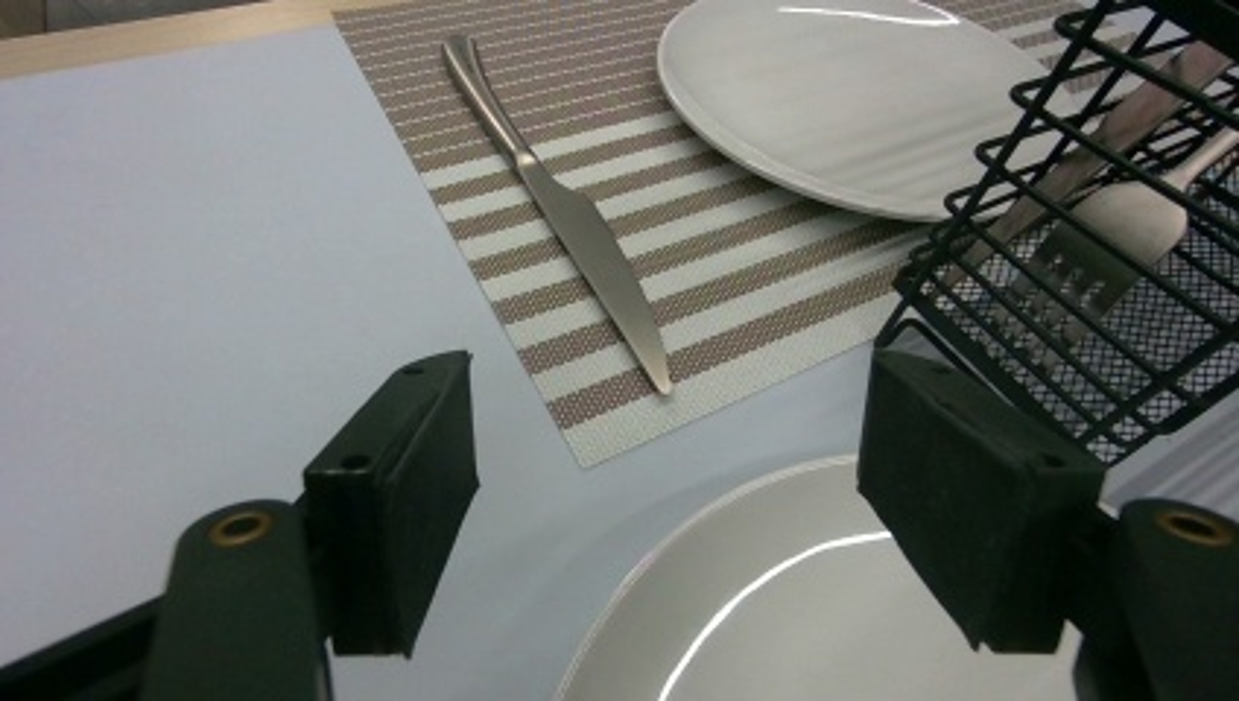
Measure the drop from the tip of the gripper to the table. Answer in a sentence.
The tips are 3.1 inches up.
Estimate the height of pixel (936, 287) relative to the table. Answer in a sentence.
Its height is 1.4 inches.
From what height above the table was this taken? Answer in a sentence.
The camera is at 6.8 inches.
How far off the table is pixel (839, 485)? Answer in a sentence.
Its height is 0.8 inches.
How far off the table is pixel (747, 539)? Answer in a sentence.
Its height is 0.7 inches.
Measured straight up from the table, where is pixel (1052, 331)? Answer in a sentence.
It's 1.9 inches up.
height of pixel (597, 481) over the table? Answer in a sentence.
It's 0.0 inches up.
